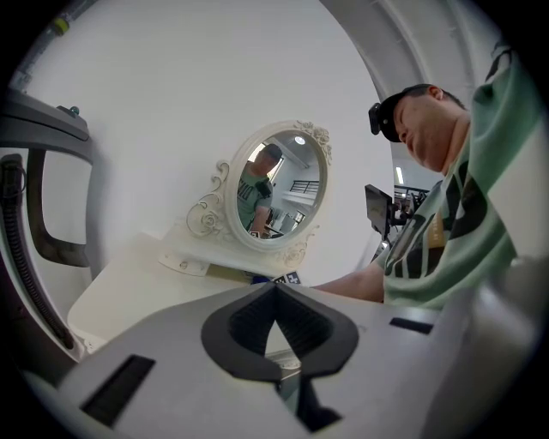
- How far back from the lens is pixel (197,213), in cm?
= 45.2
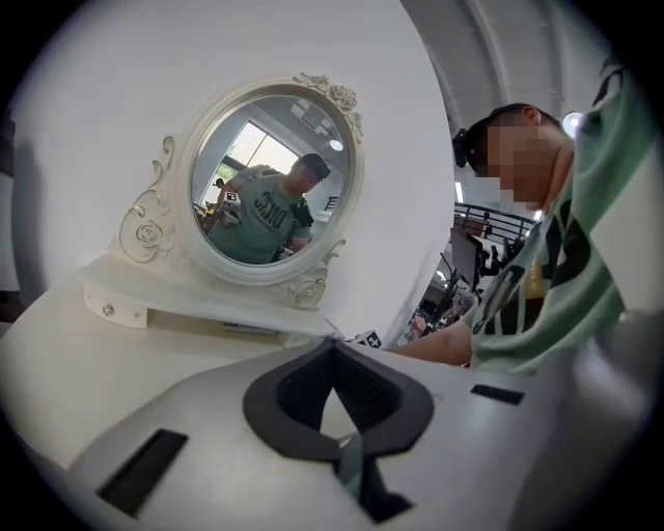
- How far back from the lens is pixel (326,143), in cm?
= 45.1
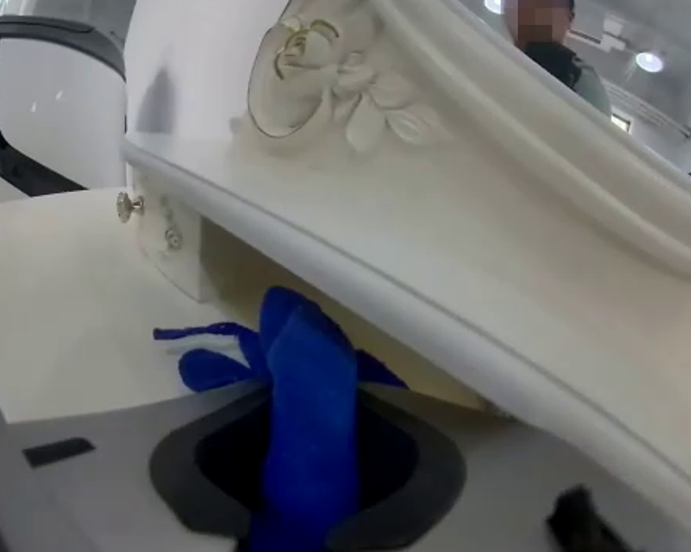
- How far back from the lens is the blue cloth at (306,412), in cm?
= 8.1
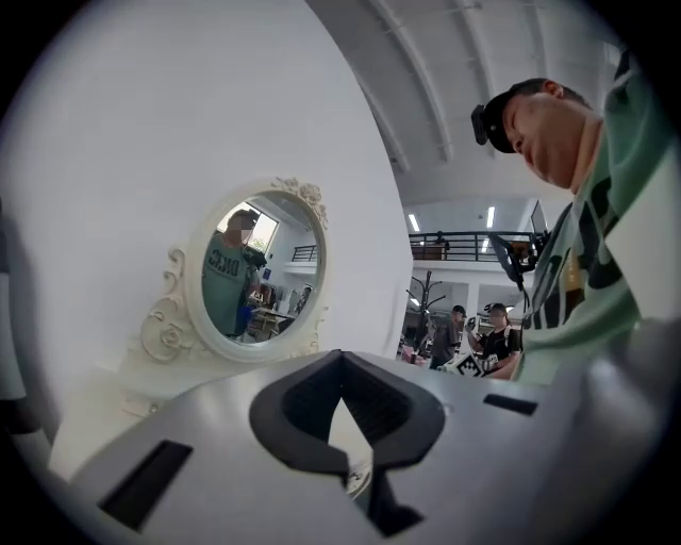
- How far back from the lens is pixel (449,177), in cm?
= 425.5
